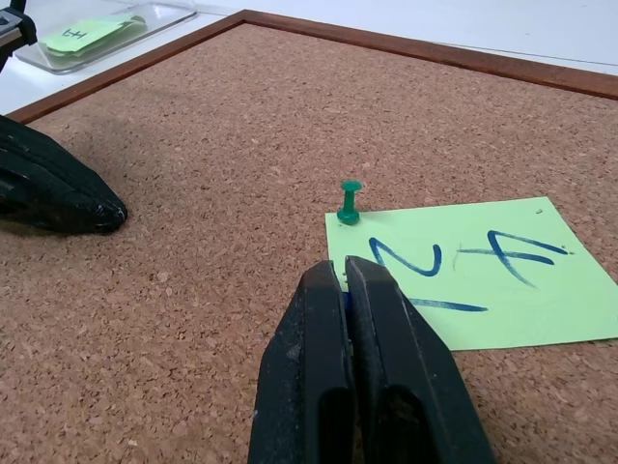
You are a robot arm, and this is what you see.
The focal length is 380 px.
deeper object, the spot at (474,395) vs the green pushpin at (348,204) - the green pushpin at (348,204)
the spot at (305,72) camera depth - 0.217 m
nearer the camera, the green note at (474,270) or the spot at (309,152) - the green note at (474,270)
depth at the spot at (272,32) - 0.269 m
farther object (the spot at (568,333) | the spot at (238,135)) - the spot at (238,135)
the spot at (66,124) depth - 0.206 m
